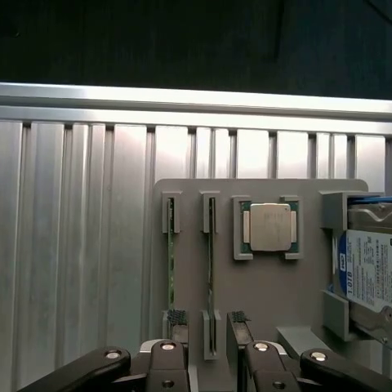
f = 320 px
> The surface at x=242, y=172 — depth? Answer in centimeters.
31.5 cm
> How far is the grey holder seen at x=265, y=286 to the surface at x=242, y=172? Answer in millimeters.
111 mm
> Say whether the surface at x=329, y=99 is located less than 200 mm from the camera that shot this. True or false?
False
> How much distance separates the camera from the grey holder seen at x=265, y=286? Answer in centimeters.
30.3 cm
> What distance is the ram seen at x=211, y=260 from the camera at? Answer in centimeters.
28.7 cm
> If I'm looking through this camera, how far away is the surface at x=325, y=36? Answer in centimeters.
123.0 cm
